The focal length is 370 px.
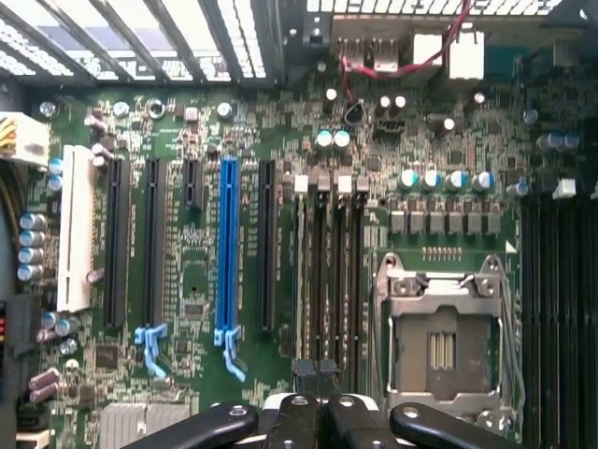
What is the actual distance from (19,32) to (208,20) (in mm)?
85

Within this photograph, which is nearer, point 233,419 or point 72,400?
point 233,419

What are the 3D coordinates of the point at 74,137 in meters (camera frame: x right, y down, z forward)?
(-0.127, -0.052, 0.206)

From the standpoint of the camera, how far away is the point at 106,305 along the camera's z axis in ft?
0.64

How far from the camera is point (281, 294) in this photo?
0.663ft

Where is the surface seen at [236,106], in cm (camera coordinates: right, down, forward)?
(-3.5, -6.9, 20.7)

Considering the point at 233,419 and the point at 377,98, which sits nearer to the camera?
the point at 233,419

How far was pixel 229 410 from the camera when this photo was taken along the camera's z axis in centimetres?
8.7

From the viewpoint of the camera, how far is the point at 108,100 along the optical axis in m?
0.21

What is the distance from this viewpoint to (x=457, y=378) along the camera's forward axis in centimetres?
19.7

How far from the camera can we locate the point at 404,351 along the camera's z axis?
19.7cm

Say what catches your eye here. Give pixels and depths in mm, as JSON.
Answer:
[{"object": "empty CPU socket", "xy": [441, 345], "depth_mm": 198}]

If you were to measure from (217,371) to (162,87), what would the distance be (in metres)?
0.16

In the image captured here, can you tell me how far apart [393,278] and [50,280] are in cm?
18.9

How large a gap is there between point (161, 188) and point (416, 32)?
0.503ft

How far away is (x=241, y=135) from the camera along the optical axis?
0.674ft

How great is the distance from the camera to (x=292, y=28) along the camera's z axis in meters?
0.18
